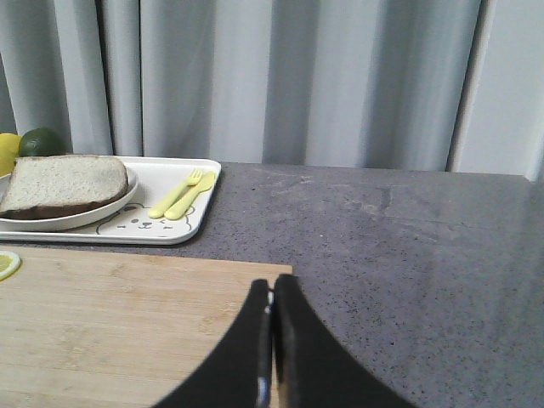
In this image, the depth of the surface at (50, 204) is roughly 49.5 cm.
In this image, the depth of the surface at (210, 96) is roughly 76.2 cm.
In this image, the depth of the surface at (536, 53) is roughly 63.9 cm.
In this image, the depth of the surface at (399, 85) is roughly 71.4 cm.
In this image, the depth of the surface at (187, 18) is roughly 68.9 cm.
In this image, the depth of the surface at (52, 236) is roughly 48.1 cm.
